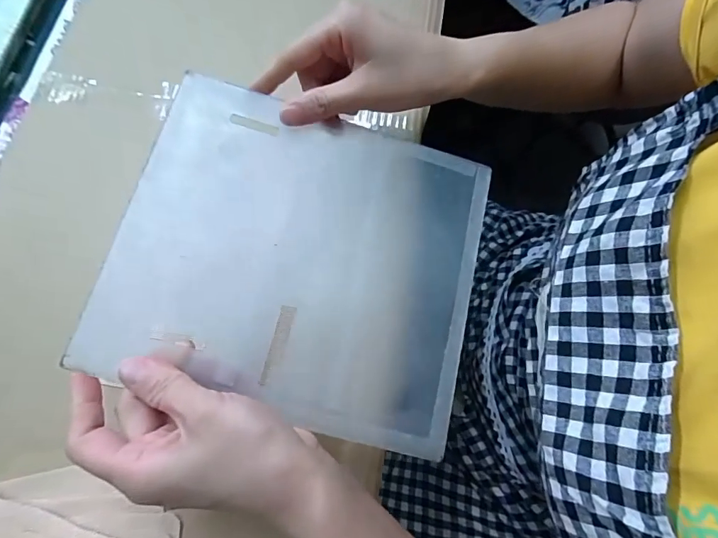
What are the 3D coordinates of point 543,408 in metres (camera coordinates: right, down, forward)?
(0.104, 0.079, 0.239)

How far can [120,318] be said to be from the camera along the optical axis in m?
0.232

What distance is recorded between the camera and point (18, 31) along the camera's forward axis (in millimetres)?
399

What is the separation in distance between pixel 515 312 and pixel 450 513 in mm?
222

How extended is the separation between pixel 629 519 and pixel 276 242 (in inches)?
8.65

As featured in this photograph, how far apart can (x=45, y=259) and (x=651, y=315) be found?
40.3cm

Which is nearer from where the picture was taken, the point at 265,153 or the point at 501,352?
the point at 265,153

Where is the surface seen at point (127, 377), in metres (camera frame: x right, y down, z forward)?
(-0.119, 0.056, 0.215)

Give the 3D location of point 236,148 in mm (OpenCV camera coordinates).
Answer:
(-79, -77, 268)

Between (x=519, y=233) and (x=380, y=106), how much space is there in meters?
0.305

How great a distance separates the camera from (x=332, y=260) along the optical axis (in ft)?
0.869

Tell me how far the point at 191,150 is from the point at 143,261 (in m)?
0.075

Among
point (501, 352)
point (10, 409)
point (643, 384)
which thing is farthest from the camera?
point (501, 352)

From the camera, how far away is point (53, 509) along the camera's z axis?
26.4 cm

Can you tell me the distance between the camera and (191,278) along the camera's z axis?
0.244 metres

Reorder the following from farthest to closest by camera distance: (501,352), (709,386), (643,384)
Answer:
(501,352), (643,384), (709,386)

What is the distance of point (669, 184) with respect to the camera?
0.664ft

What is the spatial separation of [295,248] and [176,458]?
0.424ft

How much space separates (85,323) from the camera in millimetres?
228

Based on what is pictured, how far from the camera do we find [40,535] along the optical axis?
24.7 cm

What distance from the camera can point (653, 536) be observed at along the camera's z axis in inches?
6.65

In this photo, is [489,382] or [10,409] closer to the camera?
[10,409]

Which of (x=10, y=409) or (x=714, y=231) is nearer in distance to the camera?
(x=714, y=231)
